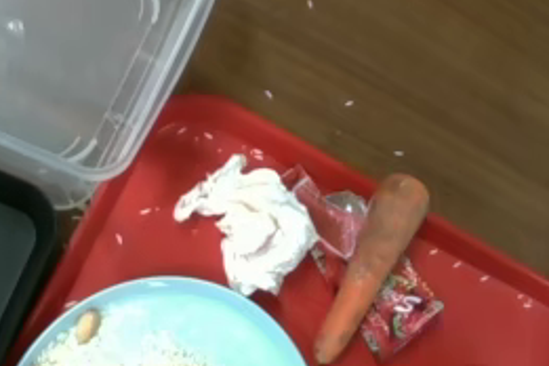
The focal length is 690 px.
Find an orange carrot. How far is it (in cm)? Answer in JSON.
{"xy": [396, 211], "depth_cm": 43.0}
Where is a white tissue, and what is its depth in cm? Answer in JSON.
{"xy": [266, 224], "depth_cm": 40.9}
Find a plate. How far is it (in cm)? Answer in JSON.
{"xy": [219, 327], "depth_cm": 40.9}
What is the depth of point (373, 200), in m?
0.444
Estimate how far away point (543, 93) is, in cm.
55.3
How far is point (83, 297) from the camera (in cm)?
39.5
